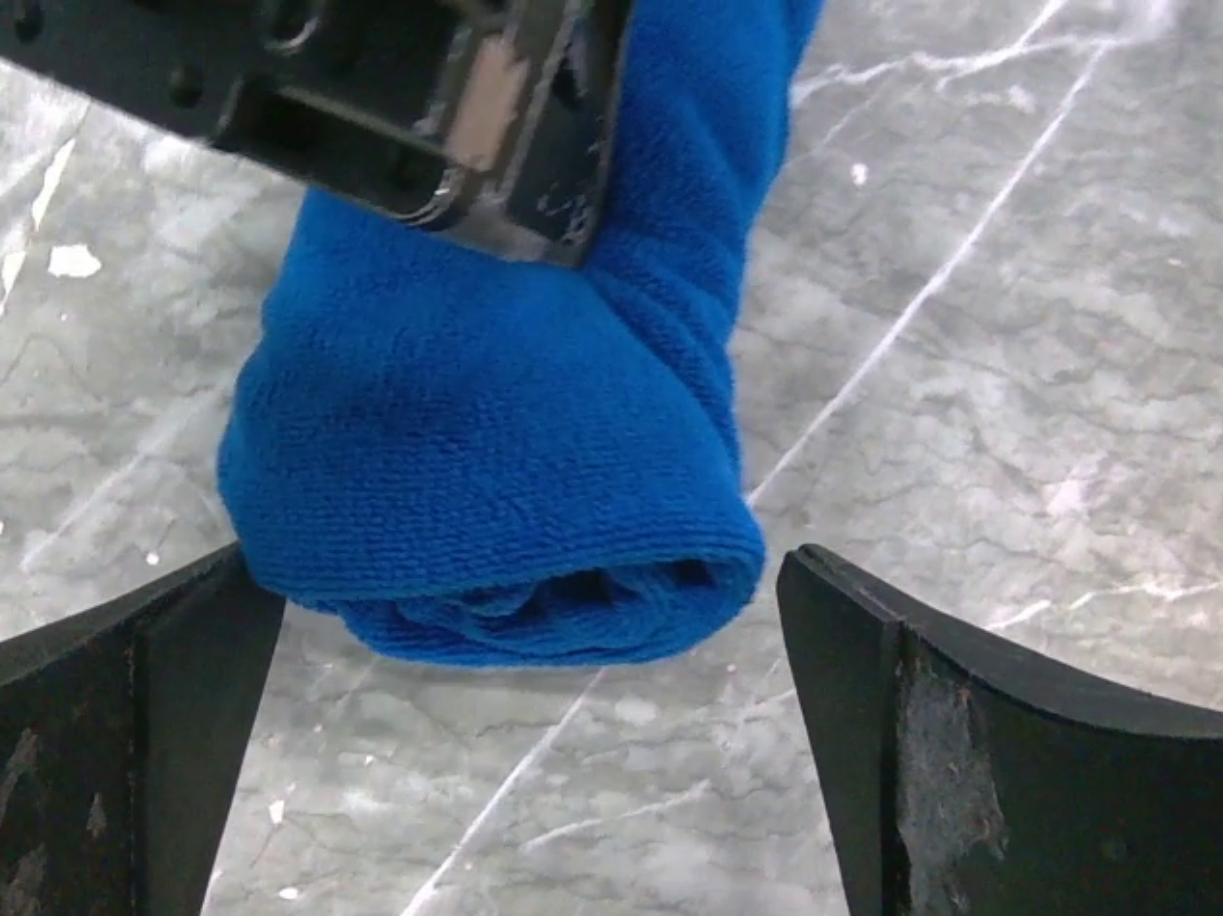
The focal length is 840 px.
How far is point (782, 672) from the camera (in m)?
0.203
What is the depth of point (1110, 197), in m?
0.226
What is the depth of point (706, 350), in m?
0.142
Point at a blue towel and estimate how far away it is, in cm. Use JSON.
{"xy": [485, 461], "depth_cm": 11.5}
